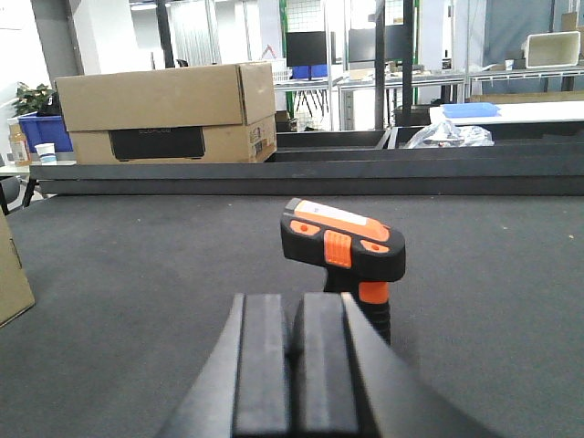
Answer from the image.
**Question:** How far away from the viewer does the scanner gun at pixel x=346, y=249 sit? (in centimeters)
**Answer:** 35.3 centimeters.

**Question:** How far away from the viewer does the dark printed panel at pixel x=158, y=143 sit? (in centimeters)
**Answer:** 112.3 centimeters.

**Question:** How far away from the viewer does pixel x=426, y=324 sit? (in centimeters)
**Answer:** 52.6 centimeters.

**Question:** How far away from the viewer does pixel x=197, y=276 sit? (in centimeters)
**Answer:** 69.8 centimeters.

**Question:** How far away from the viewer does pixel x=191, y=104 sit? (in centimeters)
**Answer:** 106.3 centimeters.

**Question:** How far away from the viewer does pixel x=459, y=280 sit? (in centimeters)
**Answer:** 61.2 centimeters.

